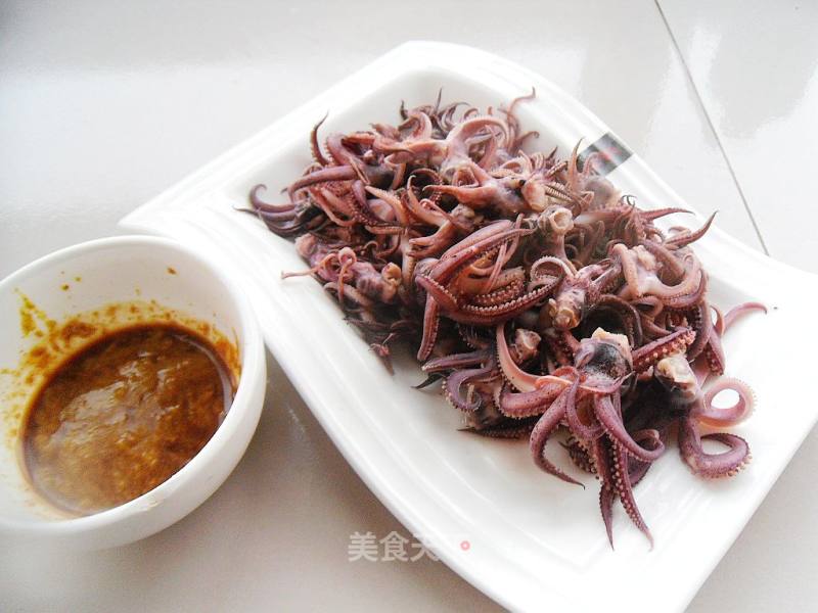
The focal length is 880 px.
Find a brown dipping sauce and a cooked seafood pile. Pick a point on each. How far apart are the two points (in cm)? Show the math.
Brown dipping sauce: pixel (124, 417), depth ≈ 33.6 cm
Cooked seafood pile: pixel (521, 289), depth ≈ 34.6 cm
Difference in the image plane ≈ 16.1 cm
Depth difference = 34.6 - 33.6 = 1.0 cm
Distance = sqrt(difference in the image plane^2 + depth difference^2) = sqrt(16.1^2 + 1.0^2) = 16.1 cm
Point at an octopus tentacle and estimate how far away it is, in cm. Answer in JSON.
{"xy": [549, 429], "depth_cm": 31.4}
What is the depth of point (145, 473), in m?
0.323
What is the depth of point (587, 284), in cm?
33.7
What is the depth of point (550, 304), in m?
0.336
